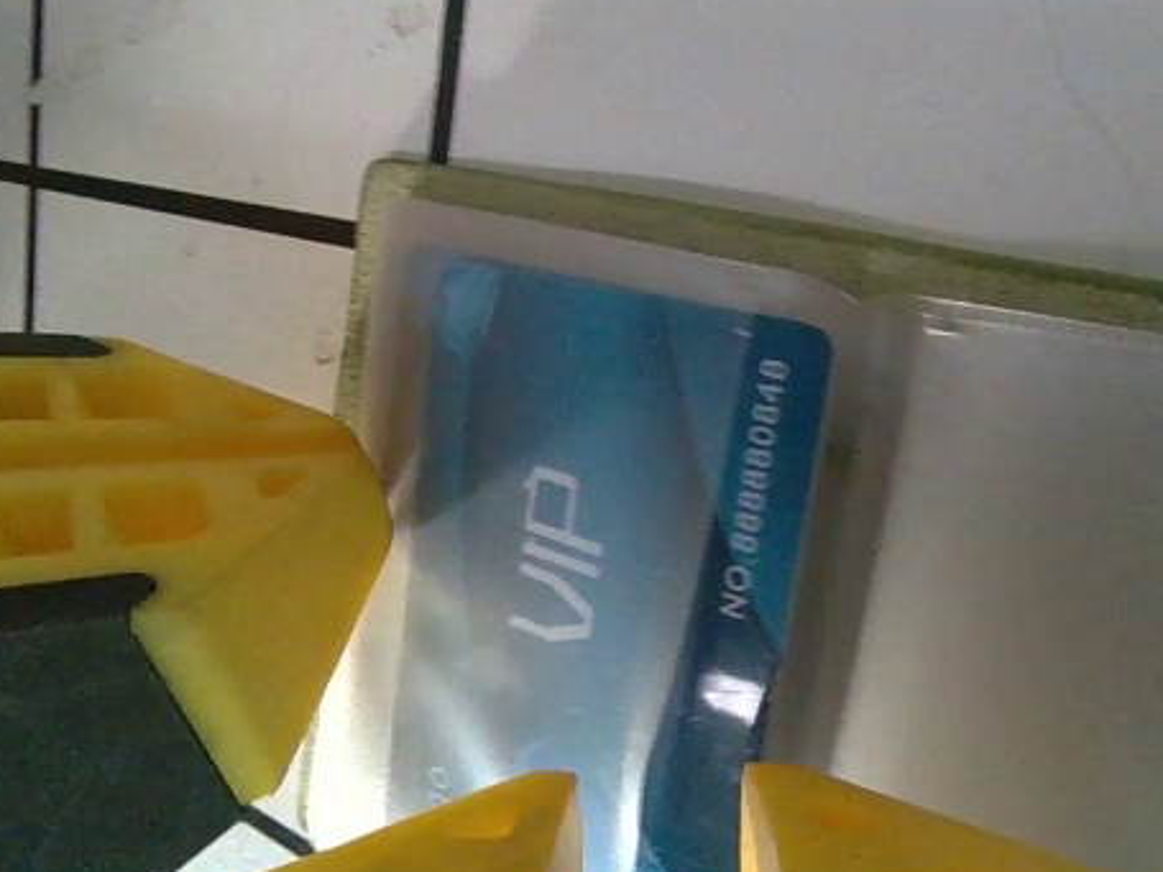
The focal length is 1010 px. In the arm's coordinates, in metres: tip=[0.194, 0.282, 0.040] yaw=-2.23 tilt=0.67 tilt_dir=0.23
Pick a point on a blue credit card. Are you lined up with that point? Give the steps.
Blue credit card: pixel (622, 438)
Where the gripper would land if lowered straight down: (738, 764)
Error right in the picture ≈ -0.013 m
Error up in the picture ≈ 0.034 m
Picture right, in the arm's axes = (cos(yaw), sin(yaw)) = (cos(-2.23), sin(-2.23)) = (-0.612, -0.790)
Picture up, in the arm's axes = (-sin(yaw), cos(yaw)) = (0.790, -0.612)
Move = error right × picture right + error up × picture up = -0.013 × (-0.612, -0.790) + 0.034 × (0.790, -0.612) = (0.035, -0.011) m
Target = tip + move = (0.194, 0.282) + (0.035, -0.011) = (0.229, 0.271) m
Distance to move = √(0.035² + (-0.011)²) = 0.037 m
Lined up (within 0.02 m)? 0.037 ≥ 0.02, so no
